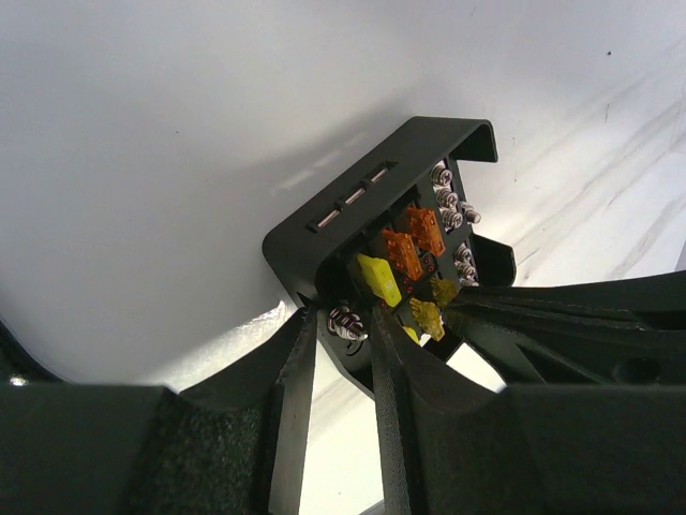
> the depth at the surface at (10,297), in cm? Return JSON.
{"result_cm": 10.3}
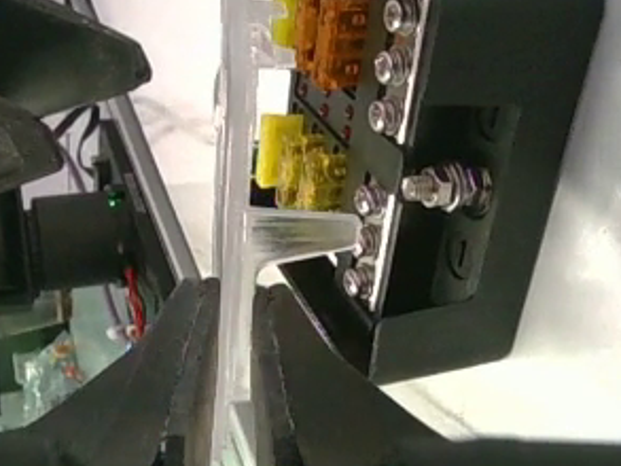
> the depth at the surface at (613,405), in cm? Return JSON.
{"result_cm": 15.7}
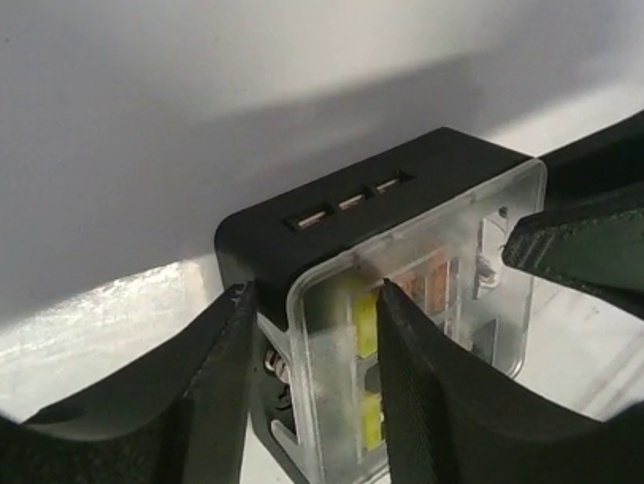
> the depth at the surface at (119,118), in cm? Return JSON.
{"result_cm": 13.1}
